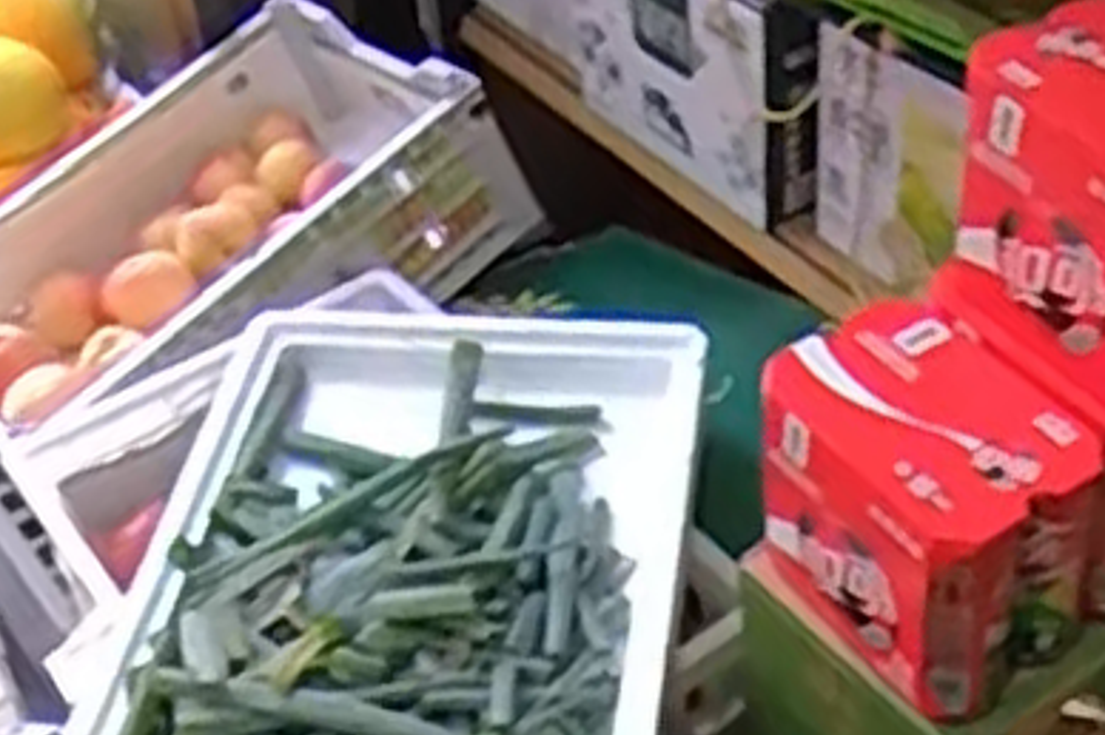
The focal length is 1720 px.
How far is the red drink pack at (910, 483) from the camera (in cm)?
96.7
